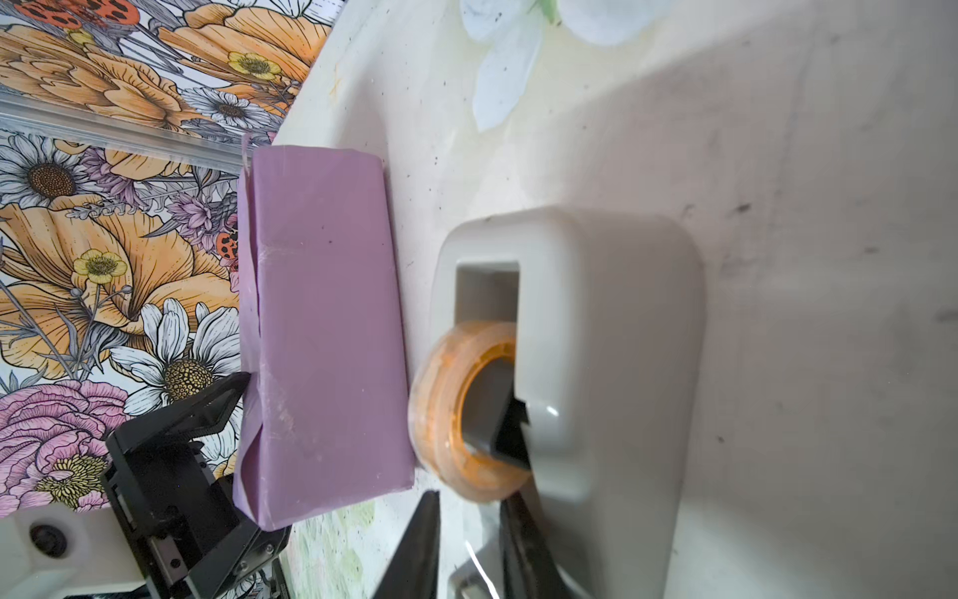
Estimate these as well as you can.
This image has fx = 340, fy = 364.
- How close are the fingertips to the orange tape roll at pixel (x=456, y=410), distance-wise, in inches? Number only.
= 1.4
